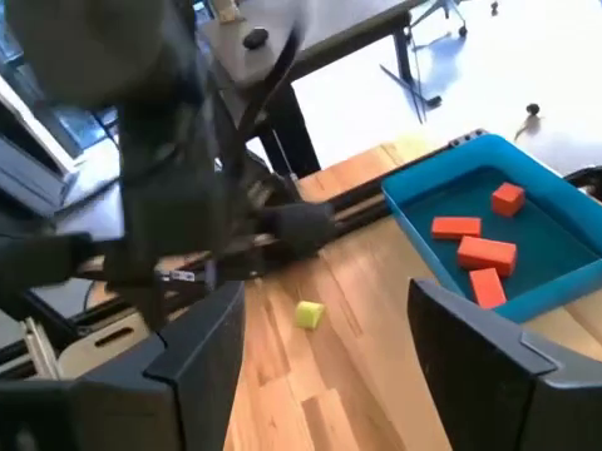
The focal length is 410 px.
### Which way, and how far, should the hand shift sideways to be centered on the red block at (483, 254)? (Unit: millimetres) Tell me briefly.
219 mm to the right, roughly.

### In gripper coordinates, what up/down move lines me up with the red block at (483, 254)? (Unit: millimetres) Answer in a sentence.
It's 150 mm down in the gripper's frame.

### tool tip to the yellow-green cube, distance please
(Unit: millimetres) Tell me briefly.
About 440 mm straight-line.

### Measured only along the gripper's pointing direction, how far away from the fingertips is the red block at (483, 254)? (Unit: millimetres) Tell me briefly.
Roughly 350 mm.

